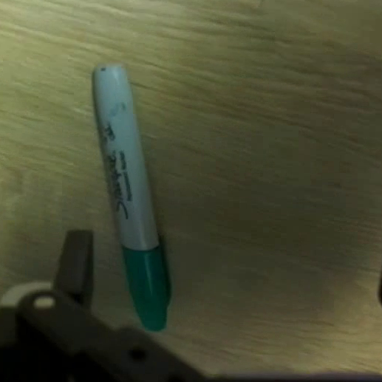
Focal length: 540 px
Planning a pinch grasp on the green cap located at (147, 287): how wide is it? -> 2.0 cm
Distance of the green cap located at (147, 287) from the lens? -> 27.0 cm
